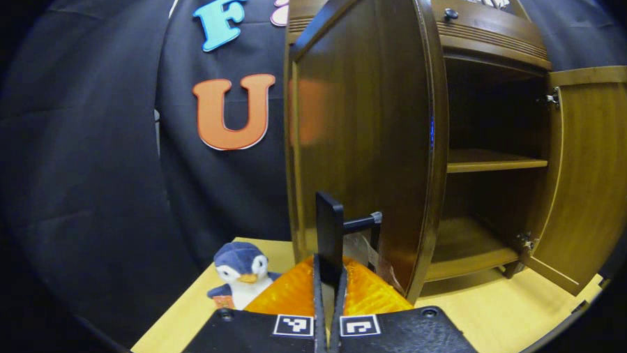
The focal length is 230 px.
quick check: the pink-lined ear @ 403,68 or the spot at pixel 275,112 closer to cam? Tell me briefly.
This image doesn't seem to have a pink-lined ear in it.

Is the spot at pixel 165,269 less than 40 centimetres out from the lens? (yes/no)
no

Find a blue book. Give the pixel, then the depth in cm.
I'd need a view that shows the blue book, and this one doesn't.

